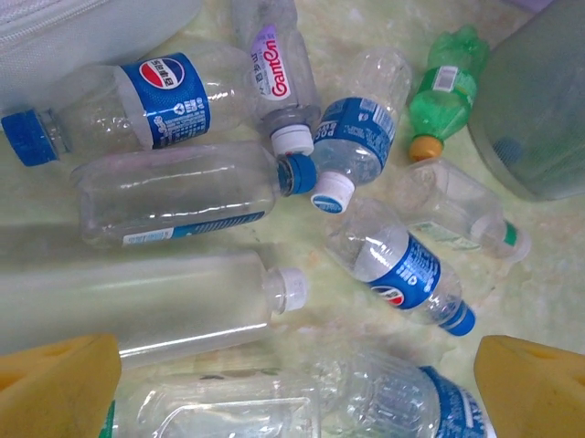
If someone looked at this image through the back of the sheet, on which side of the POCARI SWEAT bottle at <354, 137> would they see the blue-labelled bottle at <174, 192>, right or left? right
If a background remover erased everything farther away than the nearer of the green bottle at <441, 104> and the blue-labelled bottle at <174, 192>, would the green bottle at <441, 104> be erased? yes
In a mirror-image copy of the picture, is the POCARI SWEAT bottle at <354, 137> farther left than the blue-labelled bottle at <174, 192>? yes
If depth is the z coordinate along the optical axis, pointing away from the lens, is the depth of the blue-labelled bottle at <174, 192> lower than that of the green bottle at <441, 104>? yes
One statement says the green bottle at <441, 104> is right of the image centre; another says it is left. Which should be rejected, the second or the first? the second
